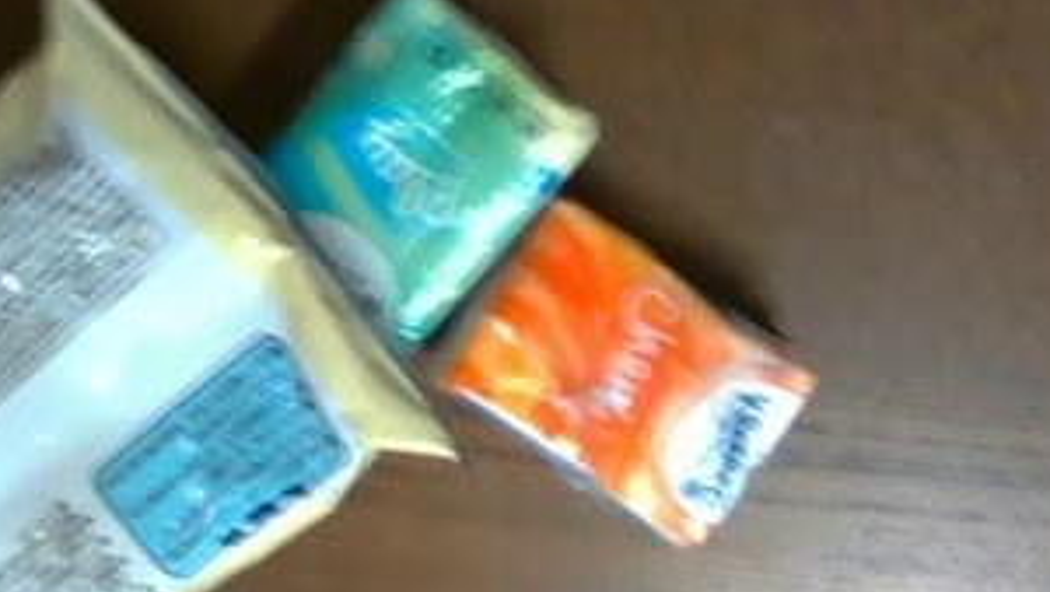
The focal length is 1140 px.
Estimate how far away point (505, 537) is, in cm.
29.9
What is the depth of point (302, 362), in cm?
26.1
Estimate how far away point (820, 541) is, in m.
0.291
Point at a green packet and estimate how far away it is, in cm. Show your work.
Location: (428, 148)
Edge pixels: (332, 258), (509, 49)
Size in the image = √((509 − 332)² + (258 − 49)²) = 274 px
Actual size ≈ 5.9 cm
Distance from the camera = focal length × actual size / size in the image = 1140 × 5.9 / 274 = 24.5 cm
